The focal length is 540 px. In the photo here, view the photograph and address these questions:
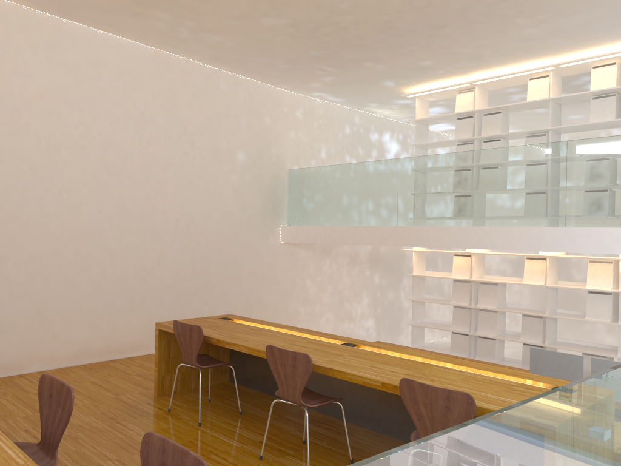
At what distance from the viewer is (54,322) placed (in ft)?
17.1

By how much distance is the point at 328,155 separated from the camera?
7921 millimetres

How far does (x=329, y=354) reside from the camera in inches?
133

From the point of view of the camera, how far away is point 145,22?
17.4 feet

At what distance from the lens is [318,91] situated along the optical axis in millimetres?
7328

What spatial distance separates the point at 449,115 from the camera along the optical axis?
268 inches

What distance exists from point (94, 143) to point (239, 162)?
1834 millimetres

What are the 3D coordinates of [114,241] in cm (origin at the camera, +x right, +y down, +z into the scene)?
(-205, 9, 562)

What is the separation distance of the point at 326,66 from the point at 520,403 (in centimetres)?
512

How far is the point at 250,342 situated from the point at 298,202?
3698mm

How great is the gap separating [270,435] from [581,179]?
11.1ft

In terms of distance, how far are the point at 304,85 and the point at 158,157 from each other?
7.33 ft

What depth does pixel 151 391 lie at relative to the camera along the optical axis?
14.9 ft

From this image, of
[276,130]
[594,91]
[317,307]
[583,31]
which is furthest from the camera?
[317,307]

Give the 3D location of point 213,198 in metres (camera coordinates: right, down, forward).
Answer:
(-1.18, -0.41, 6.49)

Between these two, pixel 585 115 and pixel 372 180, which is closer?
pixel 372 180

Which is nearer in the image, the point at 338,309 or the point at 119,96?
the point at 119,96

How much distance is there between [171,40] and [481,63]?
341 centimetres

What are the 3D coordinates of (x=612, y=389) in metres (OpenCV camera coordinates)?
(1.35, 0.70, 2.41)

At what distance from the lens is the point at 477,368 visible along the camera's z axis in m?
3.09

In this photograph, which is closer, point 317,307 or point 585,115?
point 317,307

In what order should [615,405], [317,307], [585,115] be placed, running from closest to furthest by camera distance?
[615,405] < [317,307] < [585,115]

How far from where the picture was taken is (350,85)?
703cm
